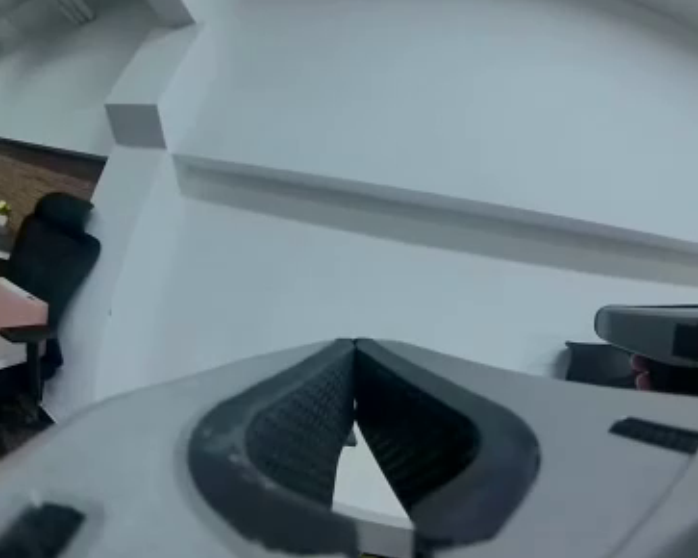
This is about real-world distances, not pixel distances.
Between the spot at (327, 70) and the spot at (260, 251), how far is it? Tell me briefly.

Just about 854 mm.

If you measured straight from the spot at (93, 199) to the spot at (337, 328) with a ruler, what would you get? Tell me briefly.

The distance is about 1321 mm.

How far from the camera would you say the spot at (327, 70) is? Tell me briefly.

It's about 1048 mm away.

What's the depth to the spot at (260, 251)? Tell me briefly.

1176 mm.

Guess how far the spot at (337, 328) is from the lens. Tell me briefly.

Estimated at 1105 mm.

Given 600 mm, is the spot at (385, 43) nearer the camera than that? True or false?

False

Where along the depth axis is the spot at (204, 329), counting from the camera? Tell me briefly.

It's about 1173 mm away.

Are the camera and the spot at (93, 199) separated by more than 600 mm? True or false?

True

